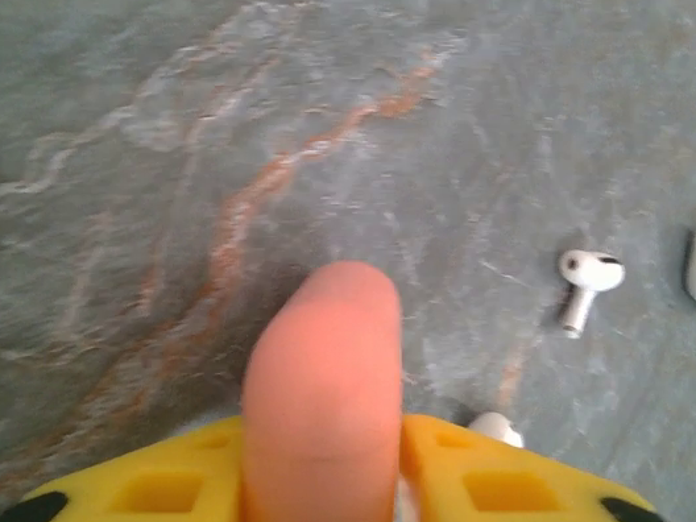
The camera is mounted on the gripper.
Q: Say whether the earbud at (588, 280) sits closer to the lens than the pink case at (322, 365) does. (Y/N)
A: N.
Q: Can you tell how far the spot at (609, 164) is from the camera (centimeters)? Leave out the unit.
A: 21.5
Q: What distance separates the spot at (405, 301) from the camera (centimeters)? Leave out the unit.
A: 13.8
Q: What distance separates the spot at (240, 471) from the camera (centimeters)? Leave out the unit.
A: 6.7
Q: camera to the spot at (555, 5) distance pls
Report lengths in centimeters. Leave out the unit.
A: 18.0
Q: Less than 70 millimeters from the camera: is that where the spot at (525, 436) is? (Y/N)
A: N.
